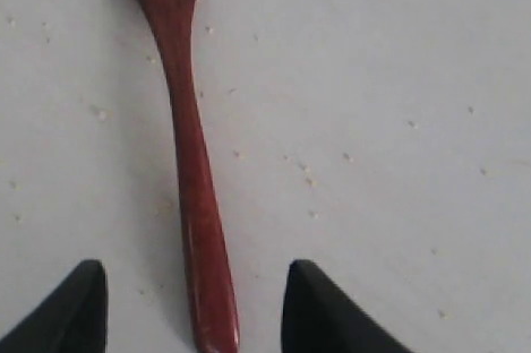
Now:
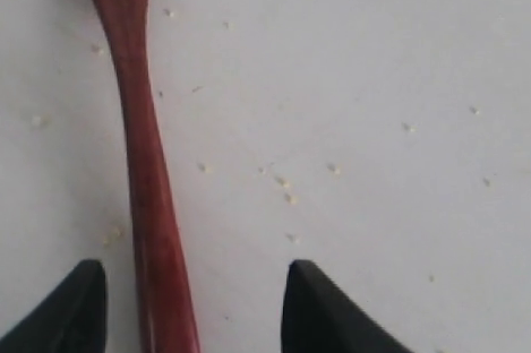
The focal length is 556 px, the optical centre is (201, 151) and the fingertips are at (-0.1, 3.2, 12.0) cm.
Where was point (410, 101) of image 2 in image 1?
[414, 102]
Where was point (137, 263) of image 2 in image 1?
[183, 229]
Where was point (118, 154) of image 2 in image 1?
[167, 143]
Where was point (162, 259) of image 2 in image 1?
[204, 227]
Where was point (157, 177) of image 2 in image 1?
[200, 162]
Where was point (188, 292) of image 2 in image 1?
[225, 254]
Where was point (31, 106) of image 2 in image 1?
[97, 104]
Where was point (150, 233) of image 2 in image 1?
[193, 206]
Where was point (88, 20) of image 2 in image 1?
[144, 37]
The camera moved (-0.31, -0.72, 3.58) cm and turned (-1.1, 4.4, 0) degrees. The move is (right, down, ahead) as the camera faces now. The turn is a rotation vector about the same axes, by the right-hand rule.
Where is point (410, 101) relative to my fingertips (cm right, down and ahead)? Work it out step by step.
Same point in image 1: (414, 102)
Lens distortion: small
With the camera's turn undone = (414, 102) rotated by (1.1, -4.4, 0) degrees = (367, 93)
Parallax in x = 367 - 410 = -43 px
Pixels from centre = 367 - 201 = 166 px
Depth = (focal length * move right - pixels from centre * move ahead) / parallax = (556 * (-0.31) - 166 * 3.58) / (-43) = (-172.36 - 594.28) / (-43) = -766.64 / (-43) = 17.8 cm
Right of the camera = (x - centre x) * depth / focal length = (410 - 201) * 17.8 / 556 = 6.7 cm
Down from the camera = (y - centre y) * depth / focal length = (101 - 151) * 17.8 / 556 = -1.6 cm
From the fingertips = (right, down, depth) - fingertips = (6.7, -1.6, 17.8) - (-0.1, 3.2, 12.0) = (6.8, -4.8, 5.8) cm
Would closing now pinch that exact spot? no
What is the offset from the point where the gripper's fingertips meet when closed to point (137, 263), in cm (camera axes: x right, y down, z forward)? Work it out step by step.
Same point in image 1: (183, 229)
Lens distortion: small
With the camera's turn undone = (183, 229) rotated by (1.1, -4.4, 0) degrees = (140, 219)
Parallax in y = 219 - 263 = -44 px
Pixels from centre = 219 - 151 = 68 px
Depth = (focal length * move down - pixels from centre * move ahead) / parallax = (556 * (-0.72) - 68 * 3.58) / (-44) = (-400.32 - 243.44) / (-44) = -643.76 / (-44) = 14.6 cm
Right of the camera = (x - centre x) * depth / focal length = (137 - 201) * 14.6 / 556 = -1.7 cm
Down from the camera = (y - centre y) * depth / focal length = (263 - 151) * 14.6 / 556 = 2.9 cm
From the fingertips = (right, down, depth) - fingertips = (-1.7, 2.9, 14.6) - (-0.1, 3.2, 12.0) = (-1.6, -0.3, 2.6) cm
Would closing now pinch that exact spot? no
